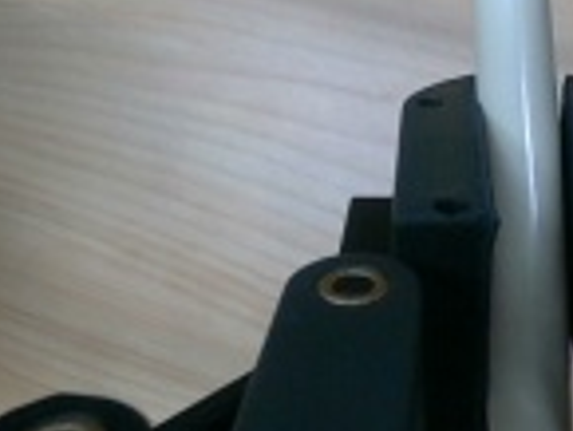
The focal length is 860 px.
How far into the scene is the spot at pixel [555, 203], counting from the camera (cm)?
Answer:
Depth: 9.1cm.
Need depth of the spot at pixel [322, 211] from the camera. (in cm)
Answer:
It's roughly 27.0cm from the lens.
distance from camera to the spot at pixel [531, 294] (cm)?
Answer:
Roughly 8.8cm.
